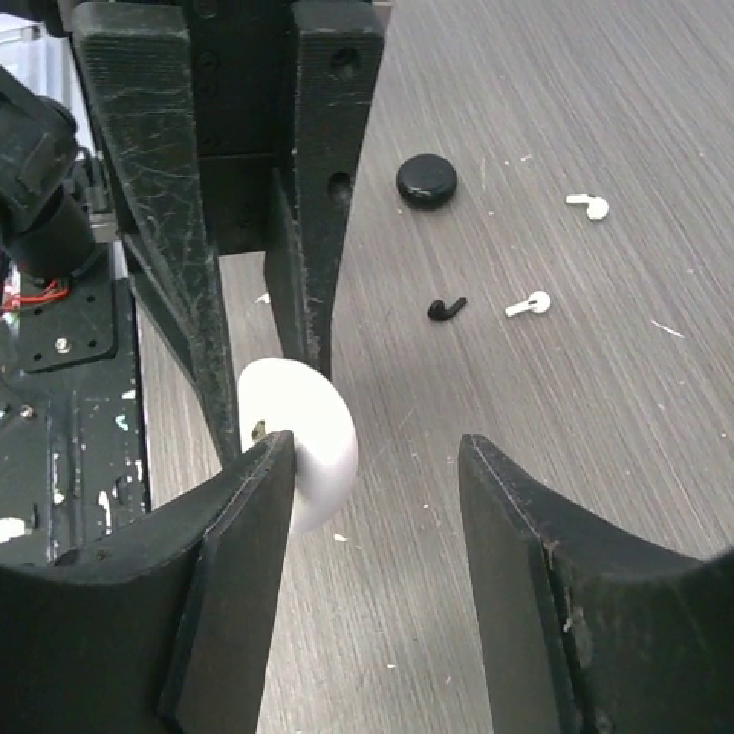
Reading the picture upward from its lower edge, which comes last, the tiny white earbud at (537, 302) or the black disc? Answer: the black disc
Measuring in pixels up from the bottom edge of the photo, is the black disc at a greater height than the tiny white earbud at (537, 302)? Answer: yes
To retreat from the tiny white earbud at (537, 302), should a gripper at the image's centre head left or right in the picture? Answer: left
